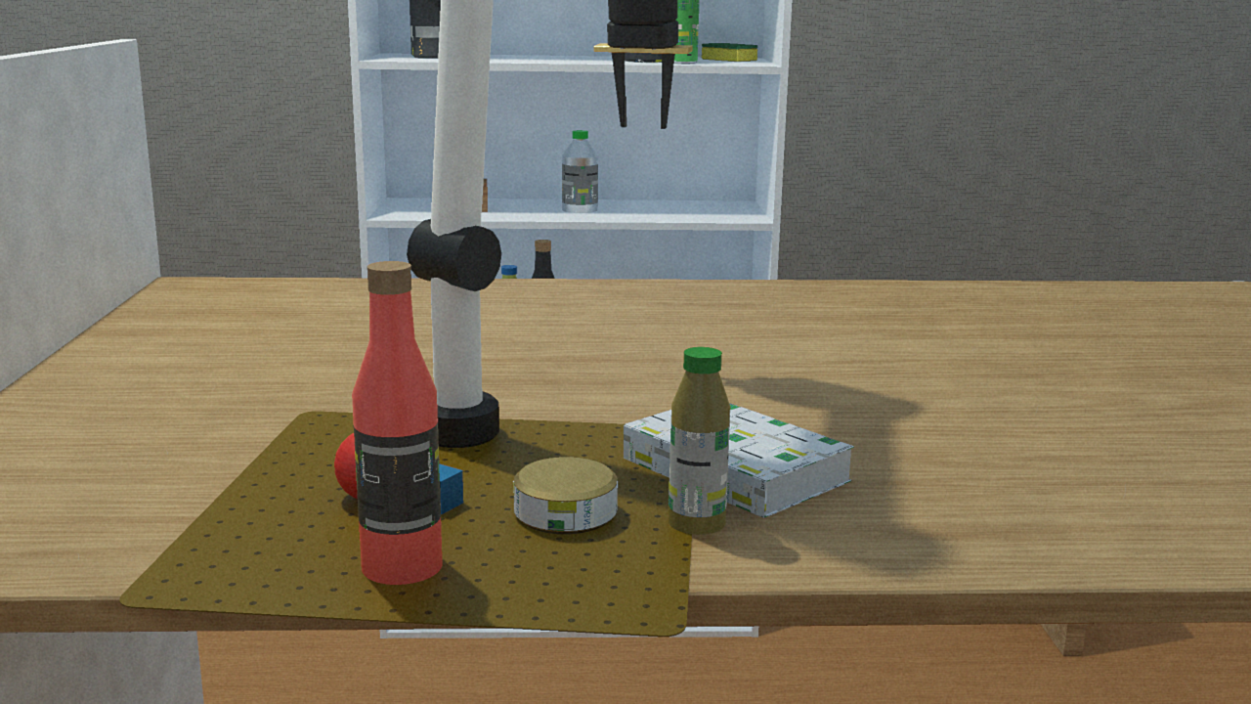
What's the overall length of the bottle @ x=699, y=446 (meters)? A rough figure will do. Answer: 0.15
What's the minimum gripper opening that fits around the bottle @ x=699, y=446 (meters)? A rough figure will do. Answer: 0.05
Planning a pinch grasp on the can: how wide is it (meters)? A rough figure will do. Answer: 0.08
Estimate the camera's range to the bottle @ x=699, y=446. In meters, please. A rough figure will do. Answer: 0.95
